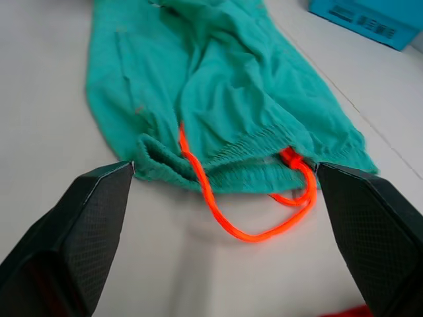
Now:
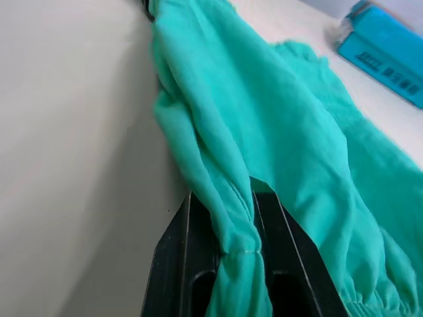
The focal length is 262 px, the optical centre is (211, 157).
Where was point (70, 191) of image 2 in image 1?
hidden
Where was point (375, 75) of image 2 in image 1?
[349, 26]
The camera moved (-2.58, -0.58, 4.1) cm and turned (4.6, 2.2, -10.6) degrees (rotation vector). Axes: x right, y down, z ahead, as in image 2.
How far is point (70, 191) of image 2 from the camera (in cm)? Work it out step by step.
Match in image 1: hidden, so can't triangulate
Depth by eye: about 11.9 cm
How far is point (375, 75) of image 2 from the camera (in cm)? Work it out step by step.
Match in image 1: (349, 26)
Lens distortion: small
Without the rotation = (349, 26) rotated by (-4.6, -2.2, 10.6) degrees = (351, 78)
Parallax in x = 351 - 375 = -24 px
Pixels from centre = 351 - 211 = 140 px
Depth = (focal length * move right - pixels from centre * move ahead) / parallax = (262 * (-2.58) - 140 * 4.1) / (-24) = (-675.96 - 574) / (-24) = -1249.96 / (-24) = 52.1 cm
